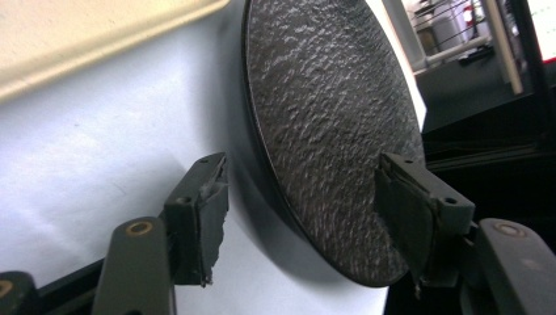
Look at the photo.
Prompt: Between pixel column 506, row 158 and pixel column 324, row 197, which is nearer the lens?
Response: pixel column 324, row 197

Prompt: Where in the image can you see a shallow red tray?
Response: no shallow red tray visible

